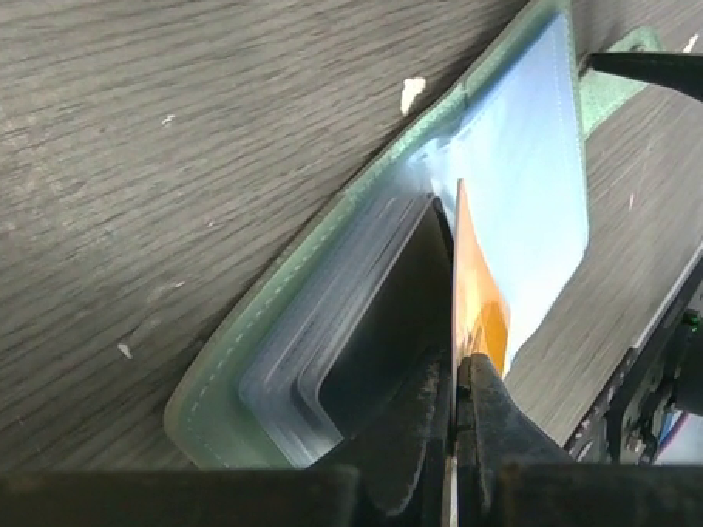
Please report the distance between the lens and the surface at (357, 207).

The z-distance from the camera to the surface at (357, 207) is 144 millimetres.

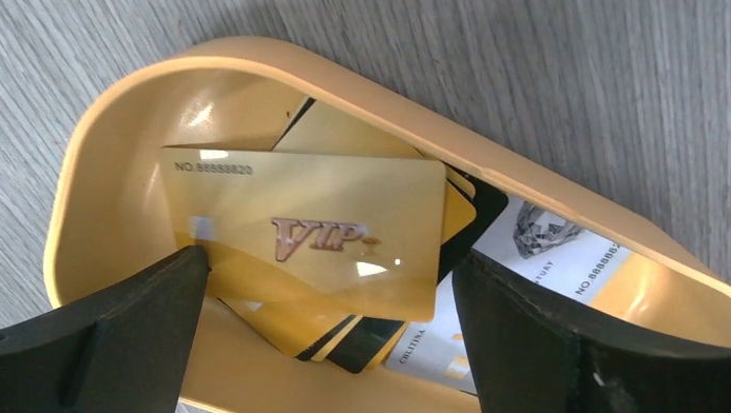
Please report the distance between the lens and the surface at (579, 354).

The z-distance from the camera to the surface at (579, 354) is 75 millimetres.

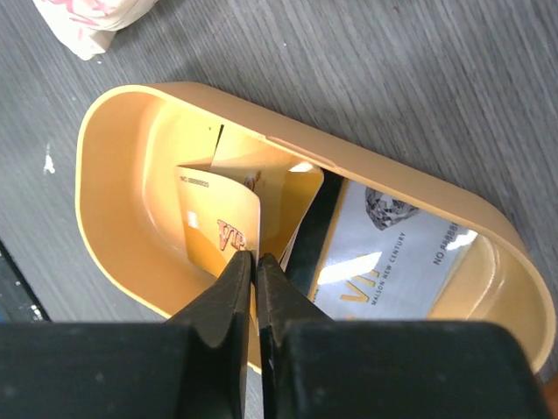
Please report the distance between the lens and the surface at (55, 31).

The z-distance from the camera to the surface at (55, 31) is 166 millimetres.

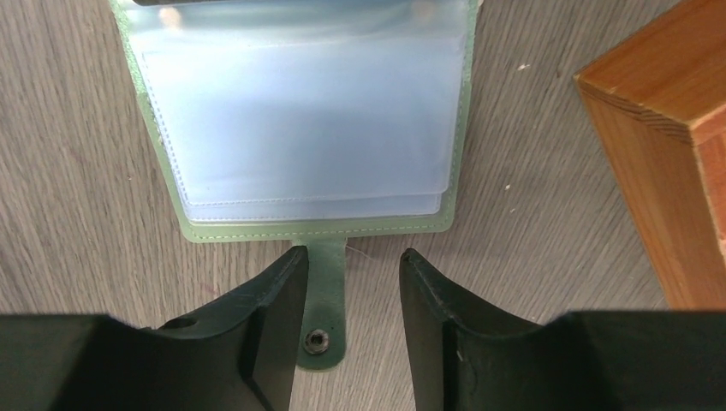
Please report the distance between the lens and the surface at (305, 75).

The z-distance from the camera to the surface at (305, 75) is 109 millimetres.

